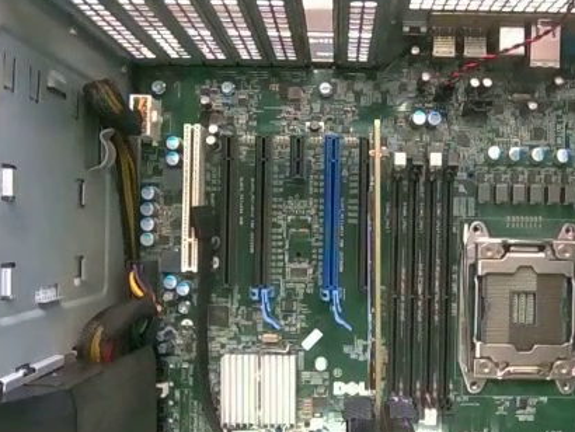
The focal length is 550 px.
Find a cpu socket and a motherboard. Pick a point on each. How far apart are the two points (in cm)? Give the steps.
Cpu socket: at (522, 300), depth ≈ 33.1 cm
Motherboard: at (410, 206), depth ≈ 32.9 cm
Difference across the image ≈ 8.8 cm
Depth difference = 33.1 − 32.9 = 0.2 cm
Total distance = √(difference across the image² + depth difference²) = √(8.8² + 0.2²) = 8.8 cm
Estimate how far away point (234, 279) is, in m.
0.33
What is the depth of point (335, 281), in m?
0.32
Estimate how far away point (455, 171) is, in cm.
31.9
